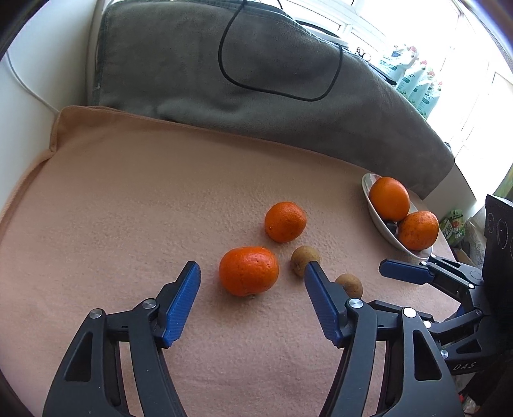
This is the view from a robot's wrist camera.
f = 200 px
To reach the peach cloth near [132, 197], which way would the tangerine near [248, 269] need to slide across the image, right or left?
left

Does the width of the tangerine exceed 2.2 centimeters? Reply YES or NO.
YES.

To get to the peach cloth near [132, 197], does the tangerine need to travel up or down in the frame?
up

